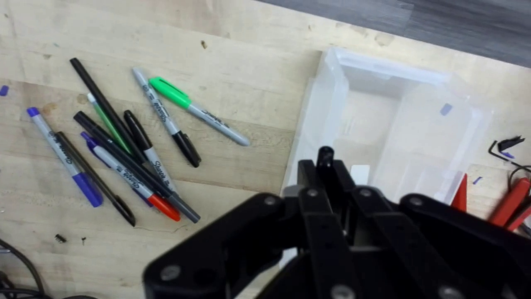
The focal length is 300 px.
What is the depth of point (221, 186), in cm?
40.6
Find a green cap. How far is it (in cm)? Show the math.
Position in the image: (170, 91)
Opposite edges: (150, 78), (189, 104)
Apparent size = √((189 − 150)² + (104 − 78)²) = 47 px
Real size ≈ 5.0 cm
Depth = focal length × real size ÷ apparent size = 300 × 5.0 ÷ 47 = 31.9 cm
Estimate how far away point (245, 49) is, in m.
0.348
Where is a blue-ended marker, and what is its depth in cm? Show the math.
Position in the image: (80, 177)
Opposite edges: (28, 108), (100, 205)
Apparent size = √((100 − 28)² + (205 − 108)²) = 121 px
Real size ≈ 13.7 cm
Depth = focal length × real size ÷ apparent size = 300 × 13.7 ÷ 121 = 34.0 cm
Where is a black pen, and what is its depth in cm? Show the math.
Position in the image: (144, 175)
Opposite edges: (75, 114), (198, 221)
Apparent size = √((198 − 75)² + (221 − 114)²) = 163 px
Real size ≈ 19.0 cm
Depth = focal length × real size ÷ apparent size = 300 × 19.0 ÷ 163 = 35.0 cm
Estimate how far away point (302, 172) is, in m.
0.155
